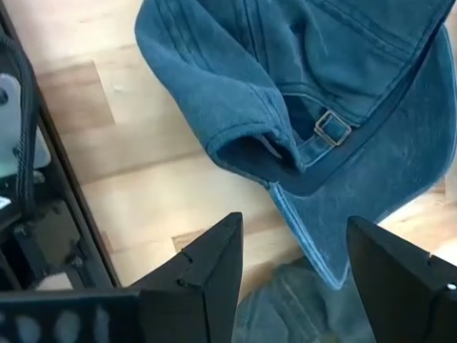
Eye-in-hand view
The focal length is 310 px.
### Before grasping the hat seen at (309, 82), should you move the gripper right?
Yes.

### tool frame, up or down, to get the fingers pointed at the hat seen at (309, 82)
In the gripper frame, pointing straight at the hat seen at (309, 82) requires the gripper to move up.

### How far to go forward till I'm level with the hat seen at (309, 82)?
For the fingertips to be even with the hat seen at (309, 82), the arm must advance 117mm.

